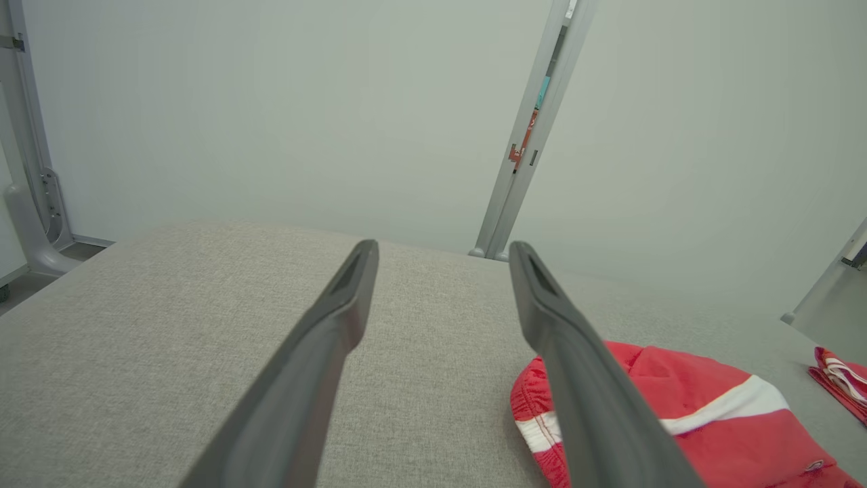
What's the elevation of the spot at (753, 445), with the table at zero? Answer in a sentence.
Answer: It's 4 centimetres up.
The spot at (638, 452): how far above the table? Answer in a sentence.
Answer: Its height is 18 centimetres.
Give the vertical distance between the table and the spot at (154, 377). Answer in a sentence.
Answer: It's 0 centimetres up.
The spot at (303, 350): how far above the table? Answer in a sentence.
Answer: Its height is 17 centimetres.
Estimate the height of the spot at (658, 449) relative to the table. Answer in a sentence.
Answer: Its height is 18 centimetres.
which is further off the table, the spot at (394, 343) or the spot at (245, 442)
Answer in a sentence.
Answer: The spot at (245, 442) is higher.
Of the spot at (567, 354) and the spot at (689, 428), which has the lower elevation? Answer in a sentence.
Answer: It's the spot at (689, 428).
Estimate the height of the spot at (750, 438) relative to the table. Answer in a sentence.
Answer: It's 4 centimetres up.
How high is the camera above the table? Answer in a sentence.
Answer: The camera is at 23 centimetres.
